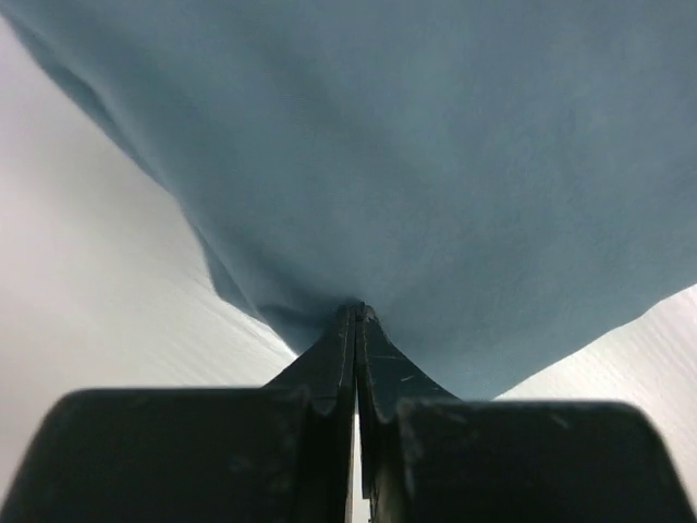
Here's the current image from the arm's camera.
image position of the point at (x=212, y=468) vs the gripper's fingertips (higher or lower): lower
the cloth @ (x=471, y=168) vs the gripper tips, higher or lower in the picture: higher
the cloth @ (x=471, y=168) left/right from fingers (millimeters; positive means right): 40
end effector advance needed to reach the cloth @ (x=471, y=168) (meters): 0.041
